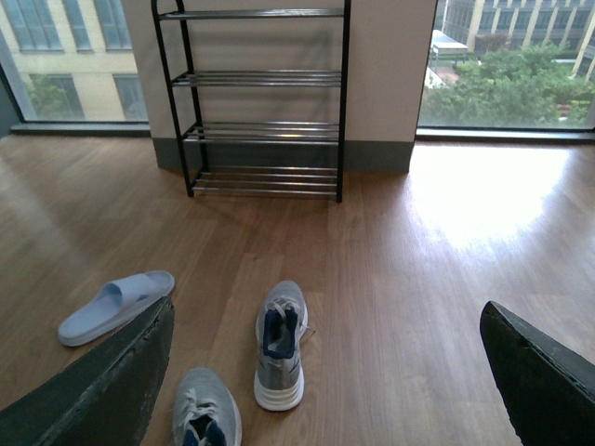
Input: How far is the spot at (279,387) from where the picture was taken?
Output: around 0.592 m
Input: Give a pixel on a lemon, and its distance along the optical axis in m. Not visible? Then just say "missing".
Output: missing
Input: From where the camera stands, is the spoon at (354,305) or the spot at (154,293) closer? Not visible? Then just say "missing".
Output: missing
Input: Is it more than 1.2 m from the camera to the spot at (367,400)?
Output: no
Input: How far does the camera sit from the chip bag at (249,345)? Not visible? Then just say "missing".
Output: missing
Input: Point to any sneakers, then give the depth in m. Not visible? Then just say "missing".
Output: (279,345), 0.599 m
